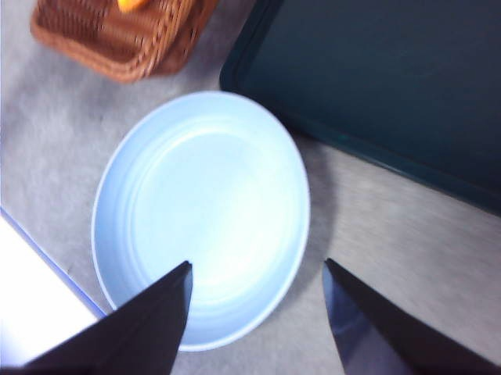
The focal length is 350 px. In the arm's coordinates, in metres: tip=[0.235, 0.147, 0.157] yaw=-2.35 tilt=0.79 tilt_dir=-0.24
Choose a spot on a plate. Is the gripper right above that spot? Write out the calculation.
Plate: at (204, 183)
Spot straight below the gripper: (347, 281)
Gap right in the image ≈ -0.115 m
Gap up in the image ≈ 0.081 m
Image right, in the arm's axes = (cos(yaw), sin(yaw)) = (cos(-2.35), sin(-2.35)) = (-0.703, -0.711)
Image up, in the arm's axes = (-sin(yaw), cos(yaw)) = (0.711, -0.703)
Move = gap right × image right + gap up × image up = -0.115 × (-0.703, -0.711) + 0.081 × (0.711, -0.703) = (0.138, 0.025) m
Target = tip + move = (0.235, 0.147) + (0.138, 0.025) = (0.373, 0.172) m
Distance to move = √(0.138² + 0.025²) = 0.140 m
Lined up (within 0.02 m)? 0.140 ≥ 0.02, so no
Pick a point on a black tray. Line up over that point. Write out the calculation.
Black tray: at (390, 81)
Spot straight below the gripper: (347, 281)
Gap right in the image ≈ 0.040 m
Gap up in the image ≈ 0.137 m
Image right, in the arm's axes = (cos(yaw), sin(yaw)) = (cos(-2.35), sin(-2.35)) = (-0.703, -0.711)
Image up, in the arm's axes = (-sin(yaw), cos(yaw)) = (0.711, -0.703)
Move = gap right × image right + gap up × image up = 0.040 × (-0.703, -0.711) + 0.137 × (0.711, -0.703) = (0.069, -0.125) m
Target = tip + move = (0.235, 0.147) + (0.069, -0.125) = (0.304, 0.022) m
Distance to move = √(0.069² + (-0.125)²) = 0.143 m
Lined up already (within 0.02 m)? 0.143 ≥ 0.02, so no
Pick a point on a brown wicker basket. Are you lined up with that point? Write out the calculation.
Brown wicker basket: at (75, 30)
Spot straight below the gripper: (347, 281)
Gap right in the image ≈ -0.261 m
Gap up in the image ≈ 0.258 m
Image right, in the arm's axes = (cos(yaw), sin(yaw)) = (cos(-2.35), sin(-2.35)) = (-0.703, -0.711)
Image up, in the arm's axes = (-sin(yaw), cos(yaw)) = (0.711, -0.703)
Move = gap right × image right + gap up × image up = -0.261 × (-0.703, -0.711) + 0.258 × (0.711, -0.703) = (0.367, 0.004) m
Target = tip + move = (0.235, 0.147) + (0.367, 0.004) = (0.602, 0.151) m
Distance to move = √(0.367² + 0.004²) = 0.367 m
Lined up (within 0.02 m)? 0.367 ≥ 0.02, so no
